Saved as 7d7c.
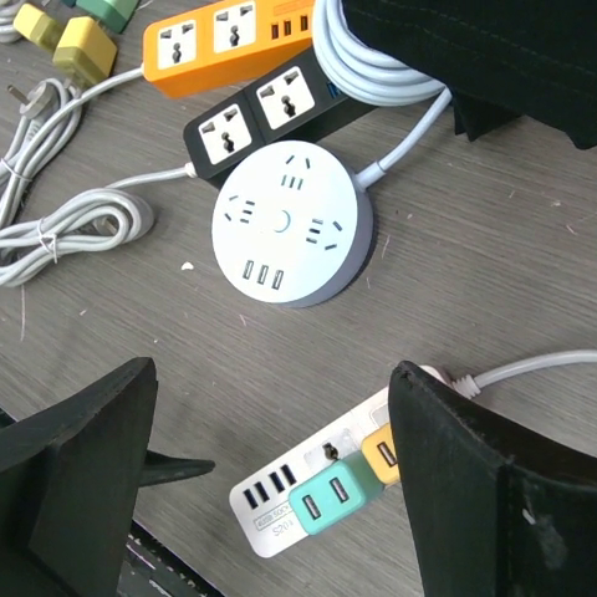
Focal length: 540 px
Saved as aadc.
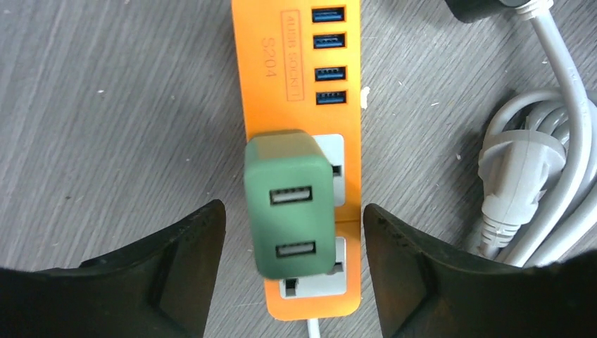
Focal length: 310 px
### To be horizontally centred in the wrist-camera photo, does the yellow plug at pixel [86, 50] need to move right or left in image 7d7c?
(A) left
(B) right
B

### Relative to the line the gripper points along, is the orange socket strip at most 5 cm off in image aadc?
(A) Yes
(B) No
B

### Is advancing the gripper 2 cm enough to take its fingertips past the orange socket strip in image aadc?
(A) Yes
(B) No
B

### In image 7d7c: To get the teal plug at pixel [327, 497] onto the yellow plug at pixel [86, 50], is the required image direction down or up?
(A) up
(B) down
A

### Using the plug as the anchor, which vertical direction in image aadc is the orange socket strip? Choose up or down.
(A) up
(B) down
A

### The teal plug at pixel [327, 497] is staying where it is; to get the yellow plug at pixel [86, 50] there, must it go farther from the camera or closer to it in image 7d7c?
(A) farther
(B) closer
B

